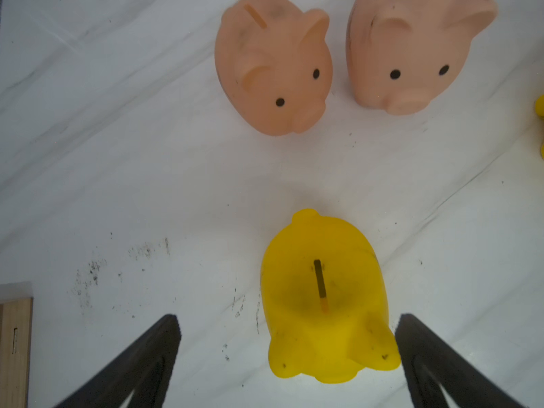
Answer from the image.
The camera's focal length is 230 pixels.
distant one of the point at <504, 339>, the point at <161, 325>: The point at <504, 339>.
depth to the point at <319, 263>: 156 mm.
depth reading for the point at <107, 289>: 288 mm.
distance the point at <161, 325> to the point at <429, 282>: 239 mm.
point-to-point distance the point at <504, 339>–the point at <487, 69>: 258 mm.
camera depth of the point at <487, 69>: 227 mm.
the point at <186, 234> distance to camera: 275 mm.
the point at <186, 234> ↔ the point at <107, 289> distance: 113 mm.
